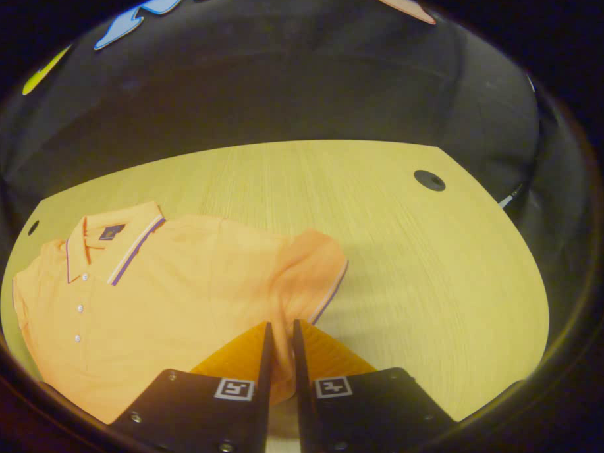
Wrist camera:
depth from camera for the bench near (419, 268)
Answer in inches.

6.6 inches.

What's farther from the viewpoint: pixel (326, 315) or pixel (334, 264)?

Pixel (334, 264).

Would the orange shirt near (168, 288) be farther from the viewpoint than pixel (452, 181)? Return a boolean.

False

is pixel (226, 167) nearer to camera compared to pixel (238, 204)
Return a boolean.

False

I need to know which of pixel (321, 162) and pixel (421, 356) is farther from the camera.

Pixel (321, 162).

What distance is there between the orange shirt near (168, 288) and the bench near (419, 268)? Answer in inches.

9.1 inches.

